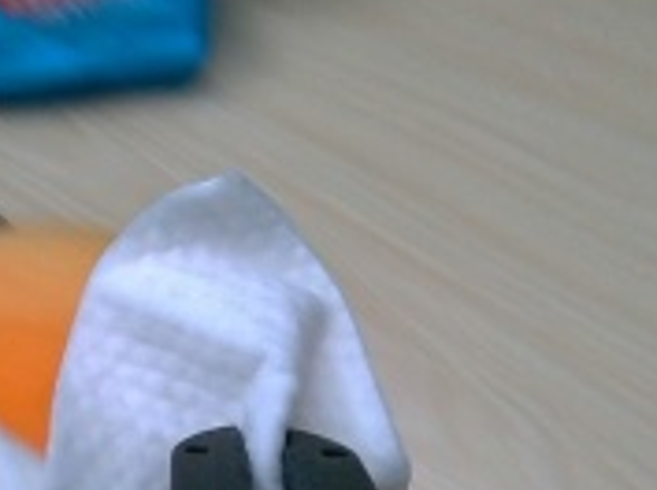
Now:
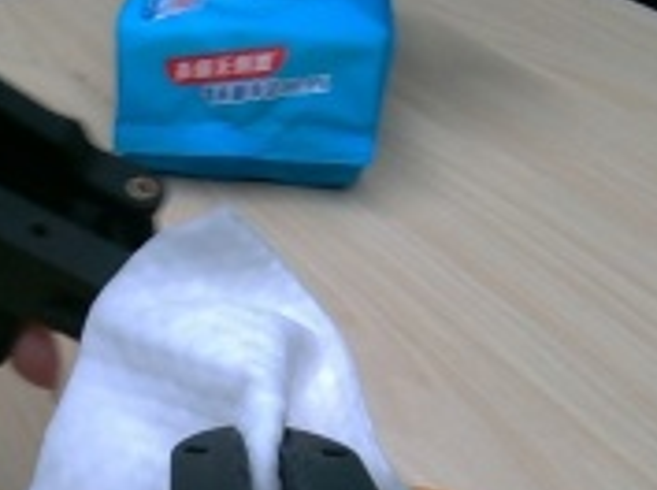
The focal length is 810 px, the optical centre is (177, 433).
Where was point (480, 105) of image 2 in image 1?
out of view
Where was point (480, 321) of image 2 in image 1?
[314, 180]
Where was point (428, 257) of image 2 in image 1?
[267, 133]
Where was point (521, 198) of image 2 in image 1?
[361, 66]
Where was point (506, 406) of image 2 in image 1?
[333, 249]
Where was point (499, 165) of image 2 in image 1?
[342, 40]
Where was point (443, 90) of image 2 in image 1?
out of view
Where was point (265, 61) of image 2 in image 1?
out of view
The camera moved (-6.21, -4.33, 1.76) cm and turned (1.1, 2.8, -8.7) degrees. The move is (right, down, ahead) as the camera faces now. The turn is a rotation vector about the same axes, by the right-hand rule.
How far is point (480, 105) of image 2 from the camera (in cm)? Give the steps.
Same point in image 1: out of view, so can't triangulate
Depth by eye: about 40.6 cm
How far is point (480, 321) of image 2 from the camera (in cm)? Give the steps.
Same point in image 1: (314, 180)
Lens distortion: small
Without the rotation = (314, 180) rotated by (-1.1, -2.8, 8.7) degrees = (308, 219)
Disparity in x = 308 - 480 = -172 px
Pixels from centre = 308 - 177 = 131 px
Depth = (focal length * move right - pixels from centre * move ahead) / disparity = (810 * (-6.21) - 131 * 1.76) / (-172) = (-5030.1 - 230.56) / (-172) = -5260.66 / (-172) = 30.6 cm
